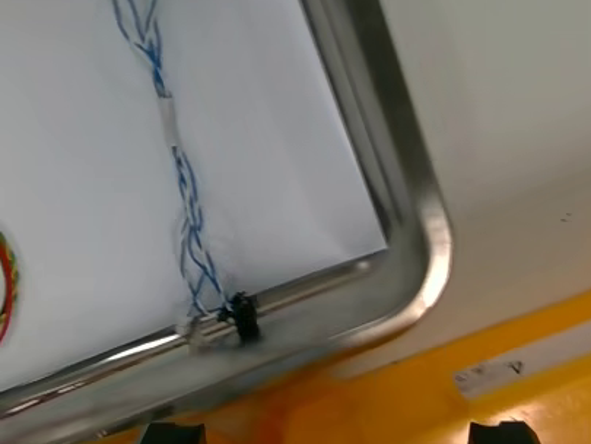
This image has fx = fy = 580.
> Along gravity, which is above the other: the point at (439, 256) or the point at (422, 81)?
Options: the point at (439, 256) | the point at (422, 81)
the point at (439, 256)
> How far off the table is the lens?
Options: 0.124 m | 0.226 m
0.226 m
